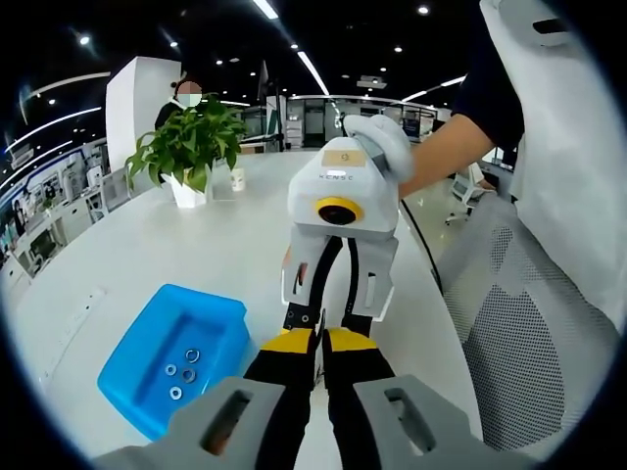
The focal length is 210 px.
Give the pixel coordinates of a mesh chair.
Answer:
[529, 323]

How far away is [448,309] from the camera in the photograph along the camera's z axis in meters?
0.255

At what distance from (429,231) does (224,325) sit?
2.257 m

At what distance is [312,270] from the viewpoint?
0.534 feet

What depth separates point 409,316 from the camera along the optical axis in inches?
9.08

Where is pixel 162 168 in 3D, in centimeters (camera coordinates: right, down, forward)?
(-40.4, -17.6, 40.7)

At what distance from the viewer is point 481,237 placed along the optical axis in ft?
0.769

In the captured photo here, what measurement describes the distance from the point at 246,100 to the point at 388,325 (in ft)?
19.355

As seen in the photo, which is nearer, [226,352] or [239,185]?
[226,352]

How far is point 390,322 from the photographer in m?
0.226

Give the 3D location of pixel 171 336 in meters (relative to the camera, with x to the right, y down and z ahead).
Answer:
(-0.180, 0.124, 0.188)

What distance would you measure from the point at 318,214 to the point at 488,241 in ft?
0.860

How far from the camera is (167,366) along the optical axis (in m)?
0.150

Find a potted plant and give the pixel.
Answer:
(185, 146)

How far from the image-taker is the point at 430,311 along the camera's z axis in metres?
0.233

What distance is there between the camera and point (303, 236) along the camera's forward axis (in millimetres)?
171

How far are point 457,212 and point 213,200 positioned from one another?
2.969 metres

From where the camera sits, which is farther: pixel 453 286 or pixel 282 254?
pixel 282 254

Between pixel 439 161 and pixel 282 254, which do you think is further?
pixel 282 254
